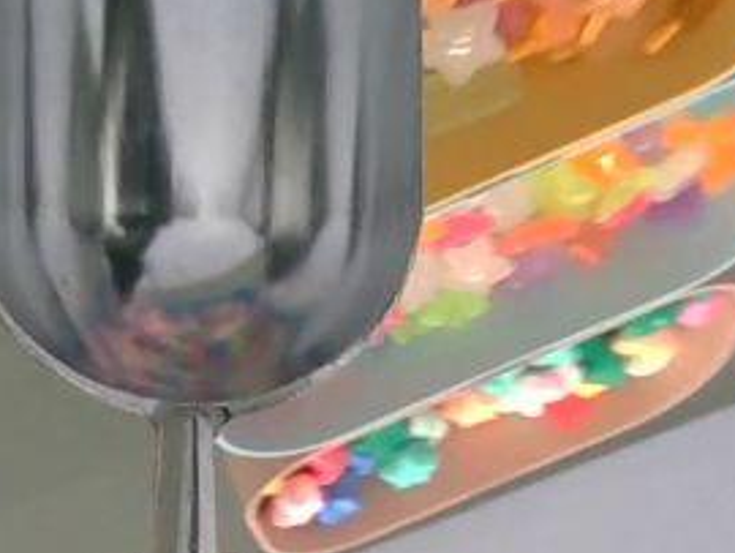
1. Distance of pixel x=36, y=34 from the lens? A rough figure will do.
about 4 inches
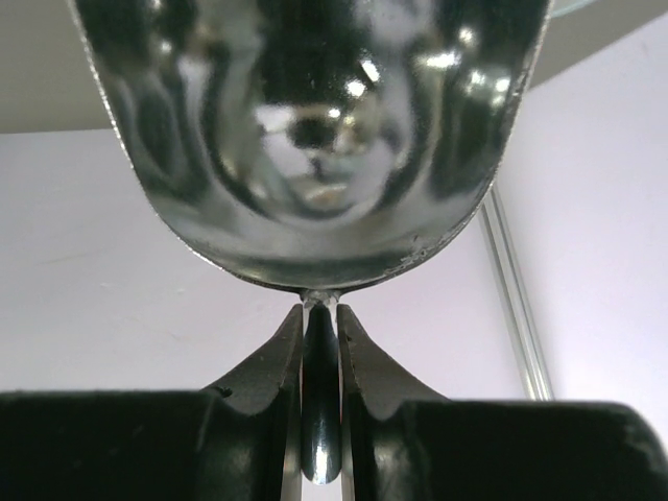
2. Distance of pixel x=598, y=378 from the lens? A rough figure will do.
about 24 inches
